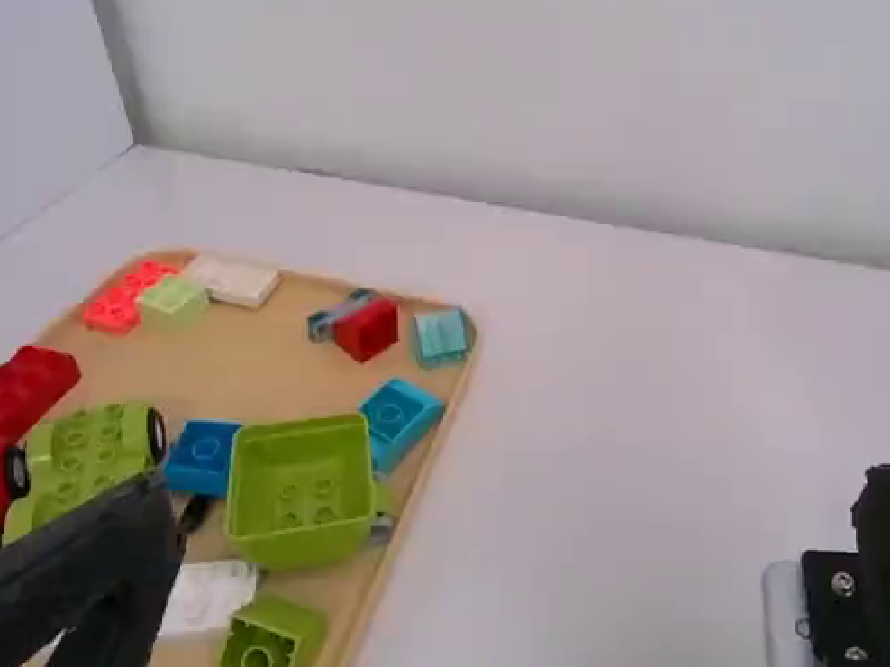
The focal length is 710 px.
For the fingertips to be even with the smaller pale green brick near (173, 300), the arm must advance 33cm.
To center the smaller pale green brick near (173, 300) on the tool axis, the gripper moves 23cm to the left and 16cm down.
